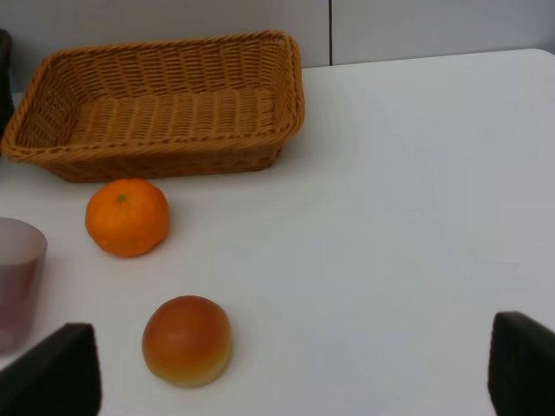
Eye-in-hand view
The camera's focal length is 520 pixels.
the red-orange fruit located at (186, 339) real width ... 62 mm
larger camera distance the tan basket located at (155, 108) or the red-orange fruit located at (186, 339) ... the tan basket
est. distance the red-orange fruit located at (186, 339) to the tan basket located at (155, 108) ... 314 mm
